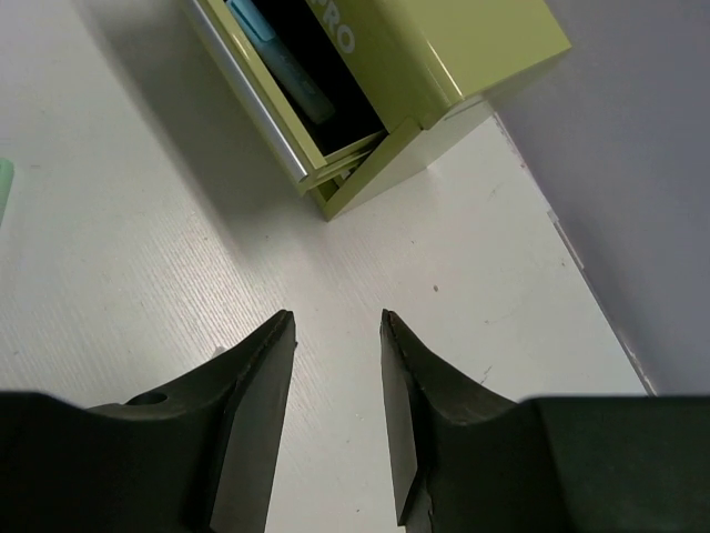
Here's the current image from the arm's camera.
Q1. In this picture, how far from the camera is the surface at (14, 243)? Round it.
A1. 13 in

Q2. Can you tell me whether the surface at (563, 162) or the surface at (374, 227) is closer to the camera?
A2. The surface at (374, 227)

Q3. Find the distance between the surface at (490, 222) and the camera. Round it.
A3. 21 in

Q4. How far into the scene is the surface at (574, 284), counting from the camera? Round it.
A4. 22 in

